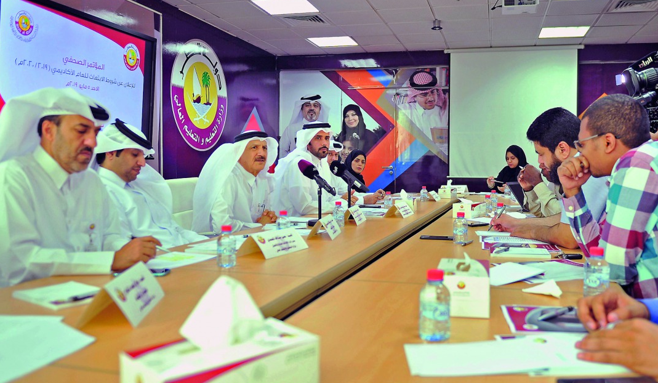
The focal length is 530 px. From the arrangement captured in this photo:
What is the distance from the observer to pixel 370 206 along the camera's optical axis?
4708mm

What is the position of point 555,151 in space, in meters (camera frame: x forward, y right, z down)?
(2.87, 1.23, -0.22)

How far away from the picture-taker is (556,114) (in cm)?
285

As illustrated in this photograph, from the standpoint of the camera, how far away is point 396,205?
370cm

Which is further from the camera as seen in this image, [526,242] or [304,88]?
[304,88]

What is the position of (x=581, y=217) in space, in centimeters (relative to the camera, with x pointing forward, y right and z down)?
(218, 104, 11)

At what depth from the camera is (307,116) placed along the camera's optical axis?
336 inches

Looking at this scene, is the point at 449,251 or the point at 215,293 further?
the point at 449,251

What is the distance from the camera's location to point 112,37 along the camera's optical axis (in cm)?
480

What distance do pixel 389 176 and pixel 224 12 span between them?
3.66 meters

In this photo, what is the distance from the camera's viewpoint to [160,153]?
5746 mm

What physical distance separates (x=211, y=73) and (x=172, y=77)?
852mm

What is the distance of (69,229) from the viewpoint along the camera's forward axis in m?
2.35

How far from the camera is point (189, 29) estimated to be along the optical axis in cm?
614

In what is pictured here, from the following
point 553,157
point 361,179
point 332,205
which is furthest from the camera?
point 361,179

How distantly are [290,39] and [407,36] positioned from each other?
1604 millimetres

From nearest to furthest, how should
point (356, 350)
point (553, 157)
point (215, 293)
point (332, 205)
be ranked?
1. point (215, 293)
2. point (356, 350)
3. point (553, 157)
4. point (332, 205)

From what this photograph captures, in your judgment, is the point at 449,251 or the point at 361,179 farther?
the point at 361,179

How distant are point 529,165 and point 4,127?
12.0 ft

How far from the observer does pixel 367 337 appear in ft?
3.90

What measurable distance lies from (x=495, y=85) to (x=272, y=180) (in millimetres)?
4241

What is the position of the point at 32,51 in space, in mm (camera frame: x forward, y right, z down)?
(3957, -2223, -1052)

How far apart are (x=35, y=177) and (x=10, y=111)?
0.92 ft
